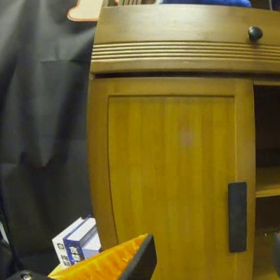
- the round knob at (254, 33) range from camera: 32 cm
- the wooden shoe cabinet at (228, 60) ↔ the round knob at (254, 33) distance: 7 cm
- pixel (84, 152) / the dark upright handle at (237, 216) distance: 57 cm
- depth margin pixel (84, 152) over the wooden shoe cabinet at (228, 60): 45 cm
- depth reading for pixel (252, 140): 35 cm
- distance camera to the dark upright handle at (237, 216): 34 cm
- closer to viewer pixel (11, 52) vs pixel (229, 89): pixel (229, 89)
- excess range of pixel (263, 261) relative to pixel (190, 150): 16 cm
